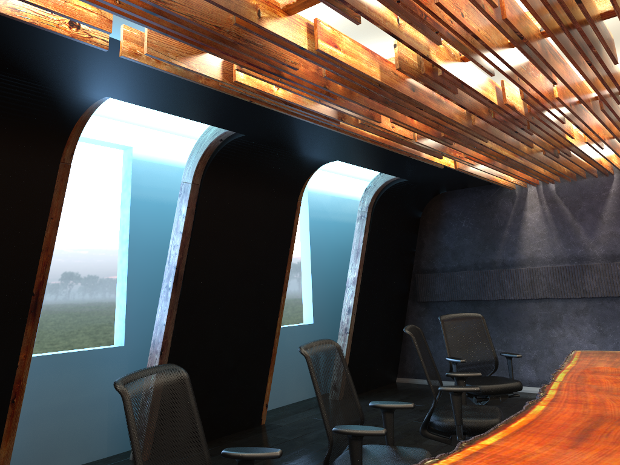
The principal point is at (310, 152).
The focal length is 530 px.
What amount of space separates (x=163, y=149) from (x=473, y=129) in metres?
3.78

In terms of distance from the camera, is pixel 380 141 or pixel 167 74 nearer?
pixel 167 74

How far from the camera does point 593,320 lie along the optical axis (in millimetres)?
7285

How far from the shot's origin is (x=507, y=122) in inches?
189

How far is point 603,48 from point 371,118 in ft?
5.73

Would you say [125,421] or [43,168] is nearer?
[43,168]

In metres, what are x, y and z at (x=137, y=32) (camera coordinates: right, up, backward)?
(-1.05, 0.73, -3.23)

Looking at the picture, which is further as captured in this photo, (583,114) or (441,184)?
(441,184)

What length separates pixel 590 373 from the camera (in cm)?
415

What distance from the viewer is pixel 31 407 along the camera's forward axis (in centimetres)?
491

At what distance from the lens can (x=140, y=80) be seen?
12.4 ft

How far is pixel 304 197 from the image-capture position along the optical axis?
8.81 metres

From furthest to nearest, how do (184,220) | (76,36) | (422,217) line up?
(422,217) > (184,220) > (76,36)

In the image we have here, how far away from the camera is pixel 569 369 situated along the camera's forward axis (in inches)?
173

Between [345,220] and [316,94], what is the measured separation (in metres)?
5.89

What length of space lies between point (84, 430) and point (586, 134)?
575cm

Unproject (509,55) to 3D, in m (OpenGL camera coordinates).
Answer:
(1.32, 0.65, -3.52)

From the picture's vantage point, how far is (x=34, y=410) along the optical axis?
493 centimetres

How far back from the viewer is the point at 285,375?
7579 millimetres

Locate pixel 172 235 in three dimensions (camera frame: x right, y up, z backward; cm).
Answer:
(-140, -84, -543)

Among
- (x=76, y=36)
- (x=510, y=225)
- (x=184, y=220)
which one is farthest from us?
(x=510, y=225)

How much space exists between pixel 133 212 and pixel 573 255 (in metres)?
6.02

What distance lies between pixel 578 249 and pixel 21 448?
7106mm
